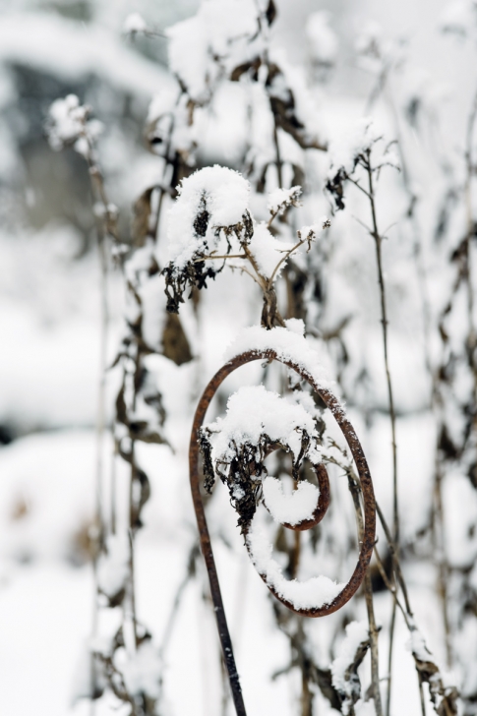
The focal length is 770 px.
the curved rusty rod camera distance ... 17.6in
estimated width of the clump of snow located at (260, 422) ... 3.0in
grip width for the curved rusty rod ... 4.1in
